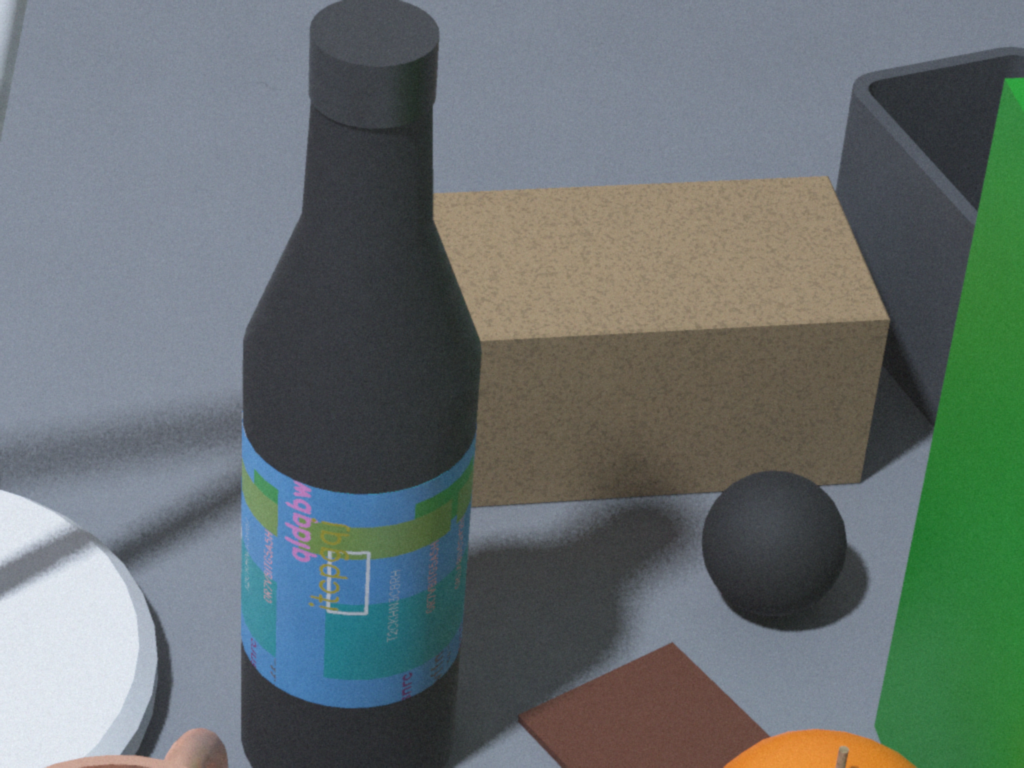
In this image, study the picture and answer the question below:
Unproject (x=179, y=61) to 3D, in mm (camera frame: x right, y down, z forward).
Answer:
(-124, -120, 1072)

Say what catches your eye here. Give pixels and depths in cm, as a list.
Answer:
- ball (774, 543): 83.0 cm
- box (664, 336): 85.6 cm

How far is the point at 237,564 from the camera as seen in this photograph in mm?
861

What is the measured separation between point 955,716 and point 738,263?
0.605 feet

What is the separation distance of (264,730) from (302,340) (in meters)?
0.135

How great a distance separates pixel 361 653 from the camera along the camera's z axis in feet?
2.460

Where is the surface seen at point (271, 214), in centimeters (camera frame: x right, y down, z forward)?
(-8.3, -5.9, 100.0)

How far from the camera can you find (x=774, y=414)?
883mm

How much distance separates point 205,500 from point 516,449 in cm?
9.7

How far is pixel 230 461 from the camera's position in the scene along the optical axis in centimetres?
89.7

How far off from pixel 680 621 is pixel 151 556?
0.521ft

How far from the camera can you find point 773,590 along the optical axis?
2.737ft

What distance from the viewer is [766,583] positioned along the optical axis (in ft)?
2.734

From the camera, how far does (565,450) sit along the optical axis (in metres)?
0.878

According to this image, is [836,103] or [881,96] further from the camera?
[836,103]

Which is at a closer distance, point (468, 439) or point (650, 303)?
point (468, 439)

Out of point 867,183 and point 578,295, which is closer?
point 578,295

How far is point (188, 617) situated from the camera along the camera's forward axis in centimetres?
84.2
